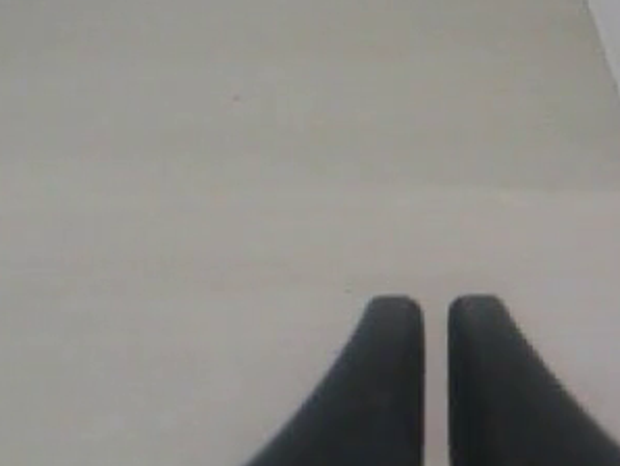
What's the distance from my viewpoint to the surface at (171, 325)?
42cm

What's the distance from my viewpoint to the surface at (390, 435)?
8cm

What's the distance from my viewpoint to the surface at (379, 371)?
10cm

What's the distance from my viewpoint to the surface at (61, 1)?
70cm

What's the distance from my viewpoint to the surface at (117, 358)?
41cm

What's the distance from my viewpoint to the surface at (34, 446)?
38cm

